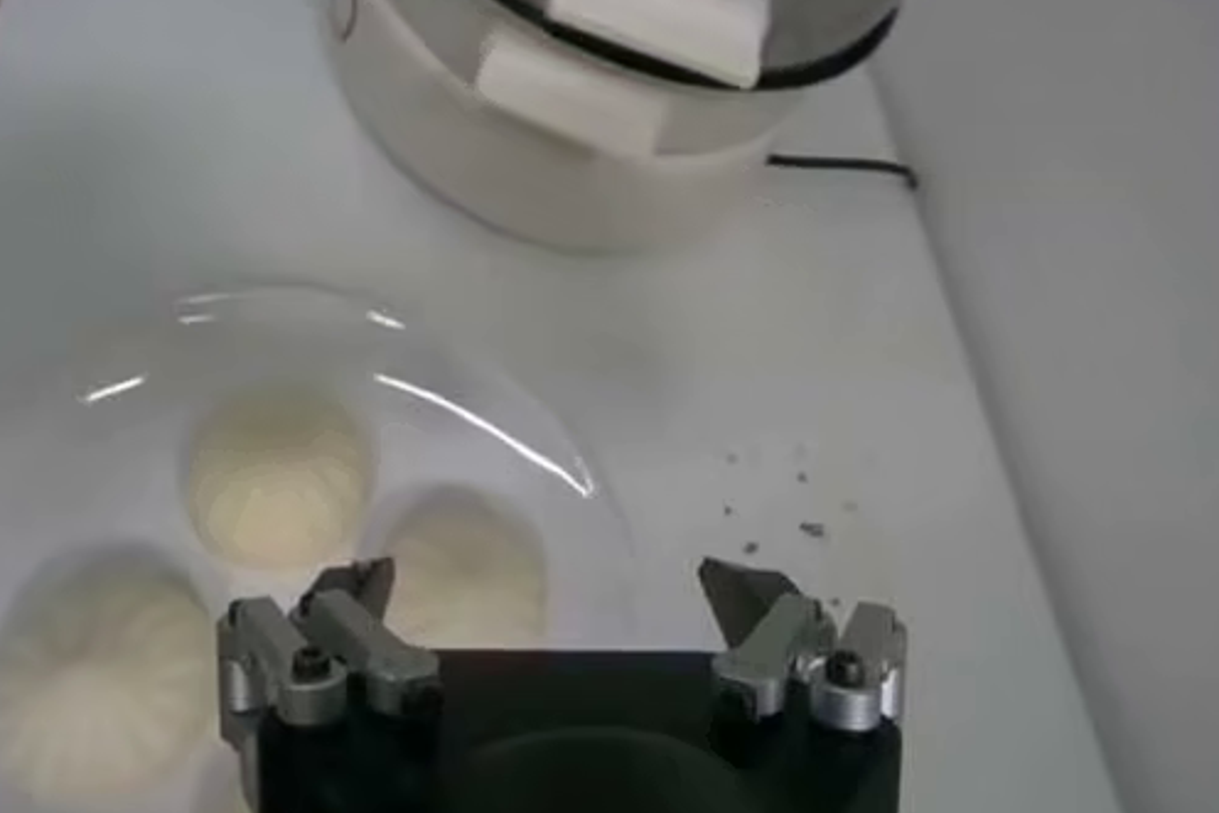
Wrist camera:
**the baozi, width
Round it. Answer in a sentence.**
I'd say 8 cm.

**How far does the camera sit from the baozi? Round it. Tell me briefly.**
37 cm from the camera.

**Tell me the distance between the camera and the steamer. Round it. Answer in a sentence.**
I'd say 32 cm.

